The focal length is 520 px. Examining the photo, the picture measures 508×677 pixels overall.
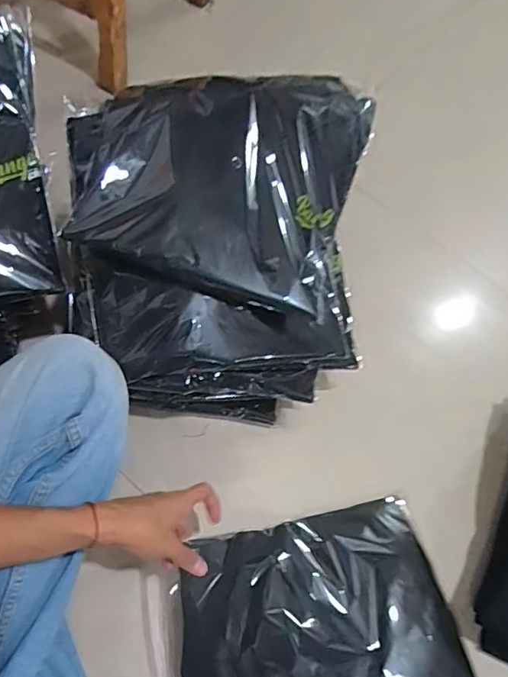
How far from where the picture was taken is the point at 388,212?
2.843 ft

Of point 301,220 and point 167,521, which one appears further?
point 301,220

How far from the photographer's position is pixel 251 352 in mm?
569

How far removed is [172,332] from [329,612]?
36.3 cm

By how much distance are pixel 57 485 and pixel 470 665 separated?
1.677ft

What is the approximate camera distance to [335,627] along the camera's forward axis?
1.858ft

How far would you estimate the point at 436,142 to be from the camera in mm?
970

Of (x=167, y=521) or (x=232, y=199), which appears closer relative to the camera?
(x=167, y=521)

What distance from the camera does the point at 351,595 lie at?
59.1 cm

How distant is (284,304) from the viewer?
0.568 meters

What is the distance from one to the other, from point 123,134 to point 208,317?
21.5 centimetres

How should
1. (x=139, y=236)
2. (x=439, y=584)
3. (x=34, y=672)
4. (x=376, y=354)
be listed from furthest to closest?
(x=376, y=354) → (x=439, y=584) → (x=139, y=236) → (x=34, y=672)

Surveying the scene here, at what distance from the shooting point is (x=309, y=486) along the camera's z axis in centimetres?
65.9

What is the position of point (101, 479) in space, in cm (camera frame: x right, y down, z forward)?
(-15.3, 14.1, 48.5)

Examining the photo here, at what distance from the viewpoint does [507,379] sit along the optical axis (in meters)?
0.823

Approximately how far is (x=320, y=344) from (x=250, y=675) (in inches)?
14.09

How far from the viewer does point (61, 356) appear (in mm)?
468

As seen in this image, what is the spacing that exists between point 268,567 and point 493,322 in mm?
505

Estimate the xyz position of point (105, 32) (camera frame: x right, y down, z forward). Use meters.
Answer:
(-0.242, -0.459, 0.891)

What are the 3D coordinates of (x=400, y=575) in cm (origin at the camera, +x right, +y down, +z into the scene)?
(16.9, 28.4, 61.7)

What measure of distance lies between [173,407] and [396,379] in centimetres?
31.7

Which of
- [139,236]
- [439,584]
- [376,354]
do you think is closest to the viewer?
[139,236]

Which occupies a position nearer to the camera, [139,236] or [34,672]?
[34,672]
